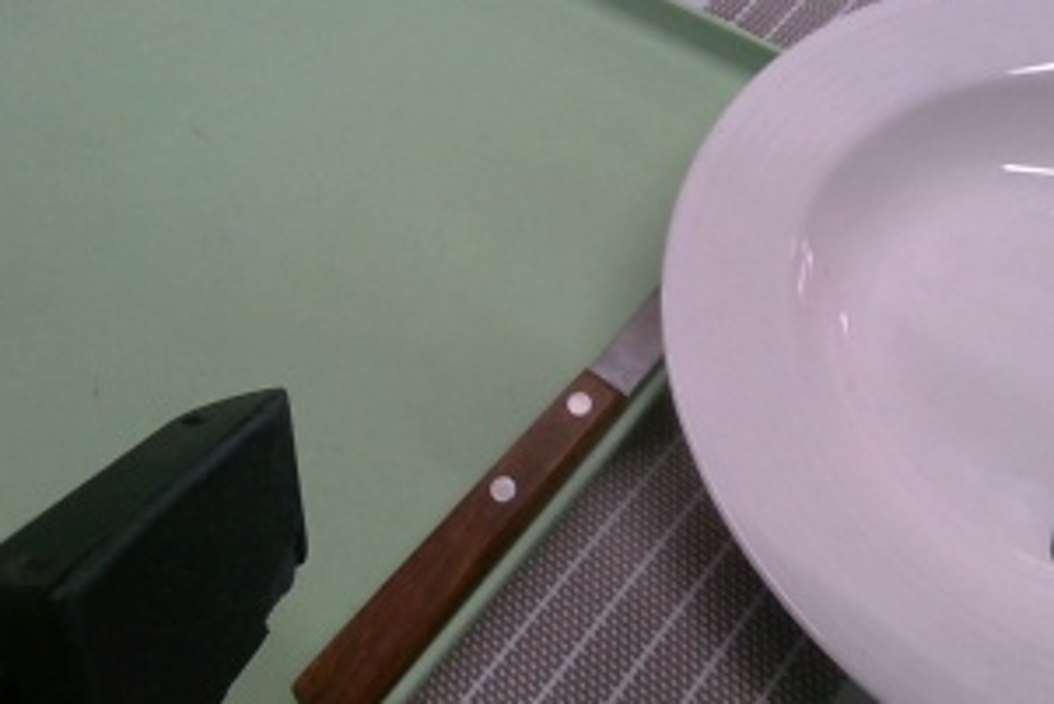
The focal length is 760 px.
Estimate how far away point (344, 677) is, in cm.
16.0
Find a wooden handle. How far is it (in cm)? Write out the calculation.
Position in the image: (467, 530)
Edge pixels: (436, 528), (485, 573)
Apparent span = sqrt((485 - 436)**2 + (573 - 528)**2) = 67 px
Real span ~ 1.6 cm
Depth = focal length * real span / apparent span = 760 * 1.6 / 67 = 18.1 cm
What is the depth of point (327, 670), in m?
0.161
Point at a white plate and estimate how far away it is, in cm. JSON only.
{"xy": [1024, 316], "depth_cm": 19.7}
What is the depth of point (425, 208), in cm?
23.0
